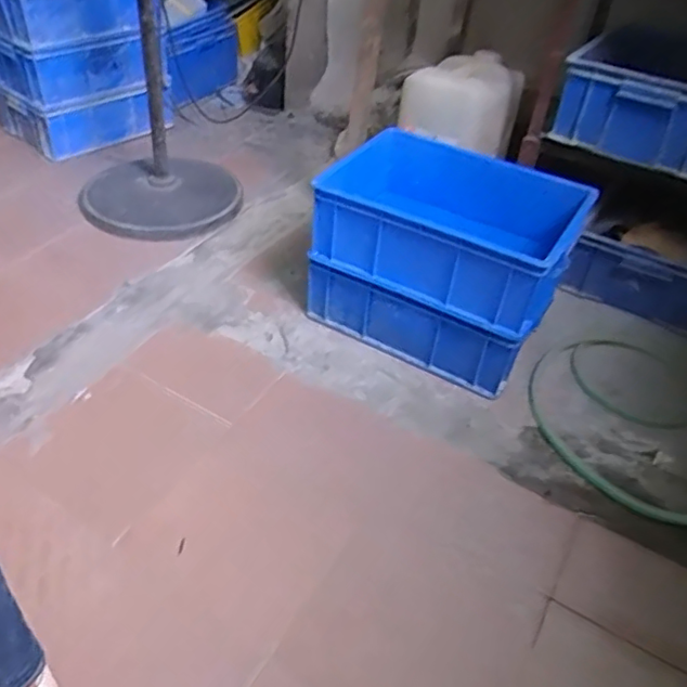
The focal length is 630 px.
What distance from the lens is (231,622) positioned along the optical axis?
0.948 metres

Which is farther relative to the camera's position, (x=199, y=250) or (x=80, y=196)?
(x=80, y=196)

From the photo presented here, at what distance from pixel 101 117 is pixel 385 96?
3.098 ft

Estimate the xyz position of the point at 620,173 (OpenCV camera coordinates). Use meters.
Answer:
(0.599, -0.368, 1.398)

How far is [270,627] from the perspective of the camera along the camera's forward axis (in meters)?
0.960

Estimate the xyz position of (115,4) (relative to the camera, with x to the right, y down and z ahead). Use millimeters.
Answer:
(-724, -1075, 1961)

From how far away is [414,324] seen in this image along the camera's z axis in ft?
4.308

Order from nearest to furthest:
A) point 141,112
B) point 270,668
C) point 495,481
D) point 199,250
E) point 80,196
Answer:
point 270,668
point 495,481
point 199,250
point 80,196
point 141,112

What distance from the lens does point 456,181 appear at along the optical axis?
4.676 feet

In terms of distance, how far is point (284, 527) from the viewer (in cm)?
108.8

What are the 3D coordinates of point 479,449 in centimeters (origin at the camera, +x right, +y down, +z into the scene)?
(25.7, 20.1, 121.7)

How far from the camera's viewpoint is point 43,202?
1.751 metres

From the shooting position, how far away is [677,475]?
120.9 centimetres

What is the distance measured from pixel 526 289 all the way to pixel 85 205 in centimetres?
126.0

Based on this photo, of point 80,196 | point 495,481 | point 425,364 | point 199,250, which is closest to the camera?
point 495,481

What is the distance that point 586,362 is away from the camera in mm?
1448

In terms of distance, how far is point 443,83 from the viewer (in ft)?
5.157

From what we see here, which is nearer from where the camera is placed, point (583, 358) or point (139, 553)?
point (139, 553)

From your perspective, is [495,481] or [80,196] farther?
[80,196]

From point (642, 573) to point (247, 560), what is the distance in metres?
0.646

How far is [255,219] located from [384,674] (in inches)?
50.15

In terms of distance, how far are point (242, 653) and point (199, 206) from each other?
125.6 centimetres

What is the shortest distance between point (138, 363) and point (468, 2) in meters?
1.452
